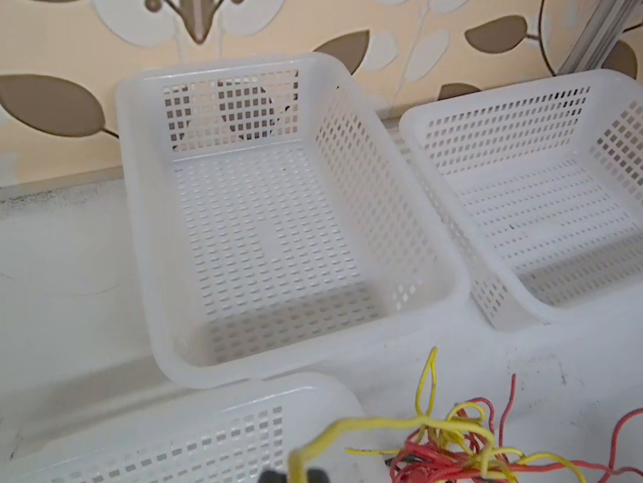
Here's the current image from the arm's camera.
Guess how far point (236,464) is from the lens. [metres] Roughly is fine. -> About 0.35m from the camera.
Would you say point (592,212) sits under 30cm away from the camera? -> No.
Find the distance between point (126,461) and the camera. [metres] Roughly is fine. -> Around 0.30m.
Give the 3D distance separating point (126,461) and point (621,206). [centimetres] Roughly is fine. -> That's roughly 63cm.
